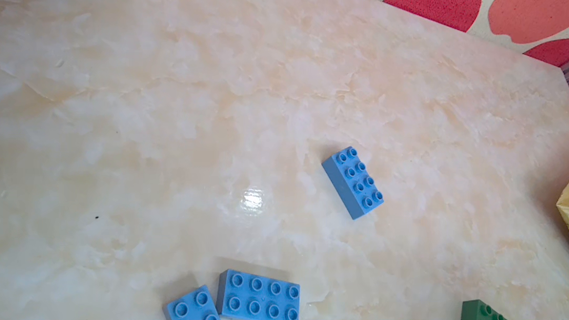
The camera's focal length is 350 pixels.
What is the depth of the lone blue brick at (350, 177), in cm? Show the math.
True size: about 6.4 cm
Opposite edges: (336, 153), (370, 212)
Size in pixels = sqrt((370 - 336)^2 + (212 - 153)^2) = 68 px
Depth = focal length * true size / size in pixels = 350 * 6.4 / 68 = 32.9 cm
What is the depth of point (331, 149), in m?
0.386
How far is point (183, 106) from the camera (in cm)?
33.6
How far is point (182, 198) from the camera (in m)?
0.301
